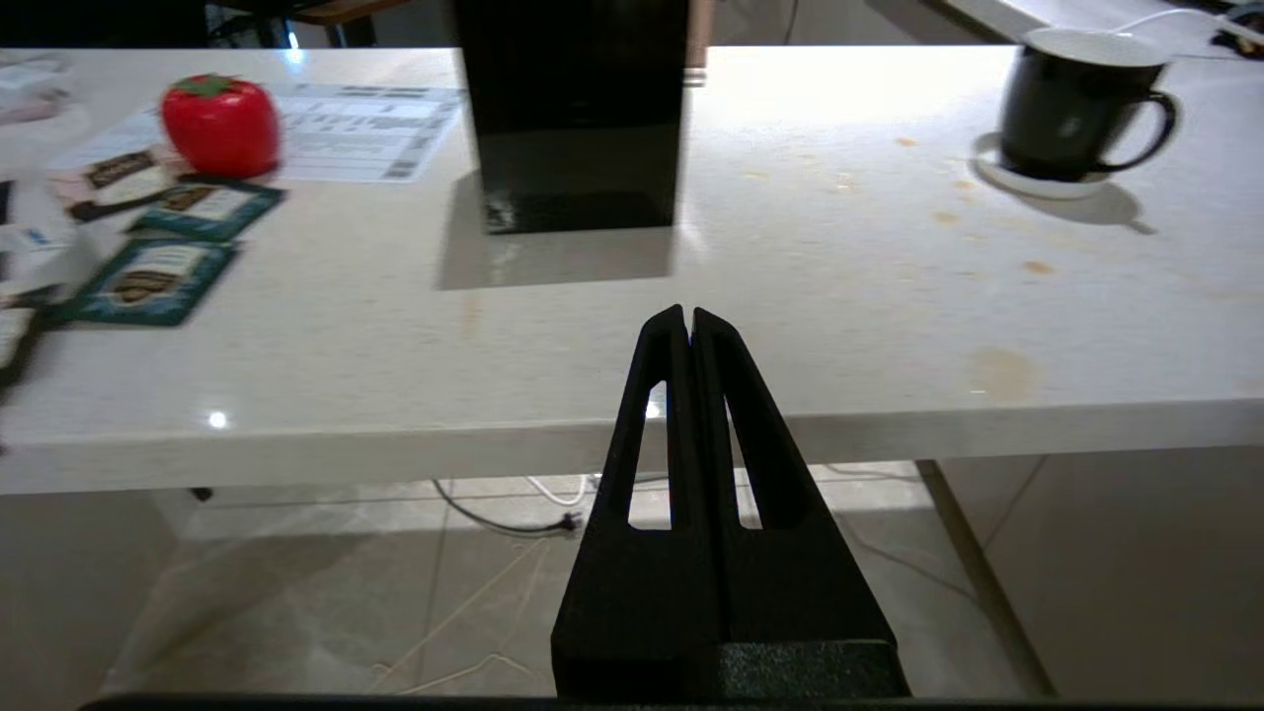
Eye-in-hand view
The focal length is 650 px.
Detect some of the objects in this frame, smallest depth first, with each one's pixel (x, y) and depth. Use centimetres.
1. green tea packet: [157, 281], 38.0 cm
2. black box: [577, 104], 38.2 cm
3. green tea packet: [200, 207], 44.6 cm
4. black mug: [1071, 93], 44.9 cm
5. red tomato: [221, 125], 46.3 cm
6. white coaster: [987, 162], 52.2 cm
7. white printed paper: [331, 132], 56.8 cm

